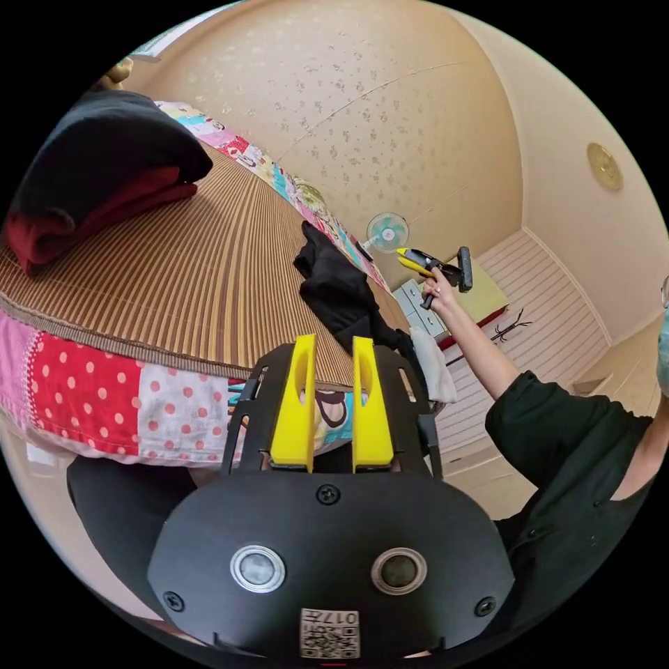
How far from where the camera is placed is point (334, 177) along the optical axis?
4.985ft

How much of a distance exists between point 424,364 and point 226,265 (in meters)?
0.915

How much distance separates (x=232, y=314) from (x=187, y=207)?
29.0 centimetres

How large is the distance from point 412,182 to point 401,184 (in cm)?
13.5

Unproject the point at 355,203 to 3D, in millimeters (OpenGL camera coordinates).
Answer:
(179, 1476, -1812)

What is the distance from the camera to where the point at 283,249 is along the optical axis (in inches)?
20.50

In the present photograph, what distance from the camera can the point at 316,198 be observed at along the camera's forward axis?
1.346 m

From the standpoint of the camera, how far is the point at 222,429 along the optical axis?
19.0cm

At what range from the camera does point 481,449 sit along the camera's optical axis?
7.312 ft

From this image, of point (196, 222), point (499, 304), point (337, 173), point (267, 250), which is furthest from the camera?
point (499, 304)

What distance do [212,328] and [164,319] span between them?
0.065 meters

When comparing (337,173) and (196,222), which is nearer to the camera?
(196,222)

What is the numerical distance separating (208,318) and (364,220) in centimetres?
228.5

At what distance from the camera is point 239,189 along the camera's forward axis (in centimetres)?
51.0

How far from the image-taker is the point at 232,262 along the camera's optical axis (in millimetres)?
318

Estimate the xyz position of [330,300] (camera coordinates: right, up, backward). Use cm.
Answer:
(-1.8, 9.6, -45.4)

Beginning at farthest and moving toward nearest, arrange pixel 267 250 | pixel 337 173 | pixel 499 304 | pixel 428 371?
pixel 499 304, pixel 337 173, pixel 428 371, pixel 267 250

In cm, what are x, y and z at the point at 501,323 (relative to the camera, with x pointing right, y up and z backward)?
(250.5, 27.6, -239.4)

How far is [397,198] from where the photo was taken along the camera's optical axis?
1830 millimetres

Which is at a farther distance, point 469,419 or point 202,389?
point 469,419

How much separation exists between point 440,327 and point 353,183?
81.93 inches

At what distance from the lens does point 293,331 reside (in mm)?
359

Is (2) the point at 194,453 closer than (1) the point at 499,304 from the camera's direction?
Yes
